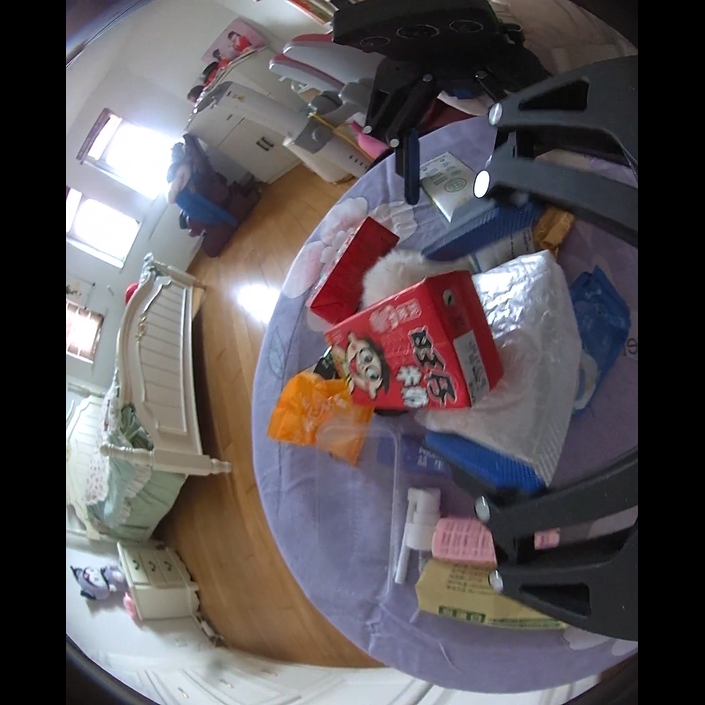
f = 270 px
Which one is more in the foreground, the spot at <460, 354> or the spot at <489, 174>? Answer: the spot at <489, 174>
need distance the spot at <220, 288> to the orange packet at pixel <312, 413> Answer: around 2209 mm
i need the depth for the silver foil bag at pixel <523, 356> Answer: around 104 mm
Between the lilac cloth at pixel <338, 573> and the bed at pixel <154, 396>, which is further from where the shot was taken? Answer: the bed
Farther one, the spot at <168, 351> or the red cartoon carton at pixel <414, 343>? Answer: the spot at <168, 351>
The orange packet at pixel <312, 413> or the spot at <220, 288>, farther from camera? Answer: the spot at <220, 288>
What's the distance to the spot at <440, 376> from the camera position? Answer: around 102 mm
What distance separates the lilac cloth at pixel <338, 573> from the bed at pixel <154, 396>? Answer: around 1482 mm
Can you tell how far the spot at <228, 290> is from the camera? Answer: around 1865 mm
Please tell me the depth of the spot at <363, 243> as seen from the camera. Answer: around 201 mm
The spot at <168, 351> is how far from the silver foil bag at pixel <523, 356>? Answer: around 1903 mm
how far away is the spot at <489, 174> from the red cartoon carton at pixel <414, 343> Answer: around 72 mm
